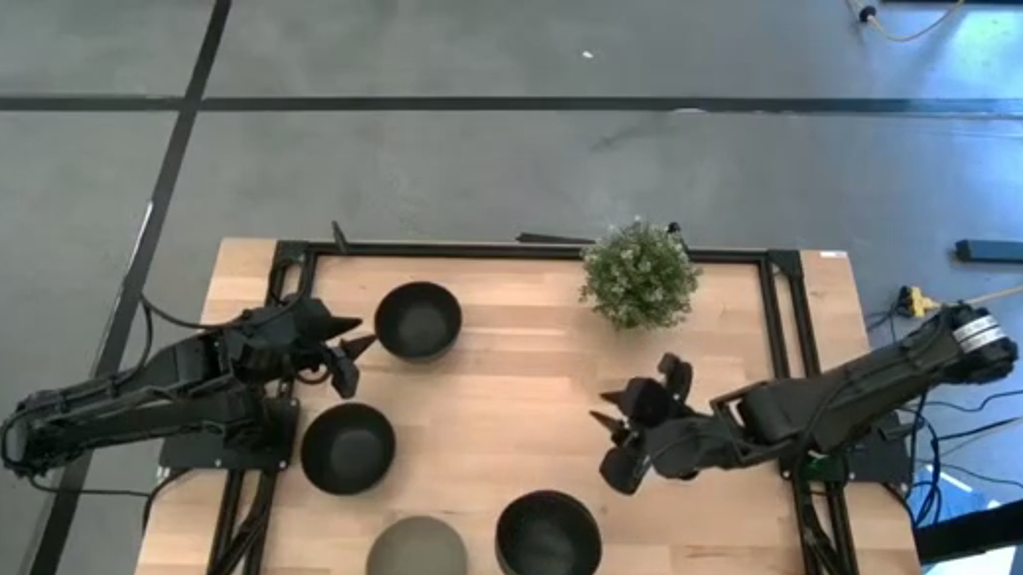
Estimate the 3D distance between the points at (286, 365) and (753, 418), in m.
0.60
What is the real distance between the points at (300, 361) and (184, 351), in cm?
14.3
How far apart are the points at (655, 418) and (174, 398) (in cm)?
60.0
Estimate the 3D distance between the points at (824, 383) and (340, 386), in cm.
60.9
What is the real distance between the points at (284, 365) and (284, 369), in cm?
0.6
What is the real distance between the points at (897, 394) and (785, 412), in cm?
23.5
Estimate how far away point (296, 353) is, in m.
0.85
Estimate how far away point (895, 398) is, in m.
0.81
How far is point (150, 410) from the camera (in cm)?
88.0
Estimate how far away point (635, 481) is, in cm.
78.3
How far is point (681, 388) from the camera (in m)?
0.82
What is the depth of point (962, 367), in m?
0.67
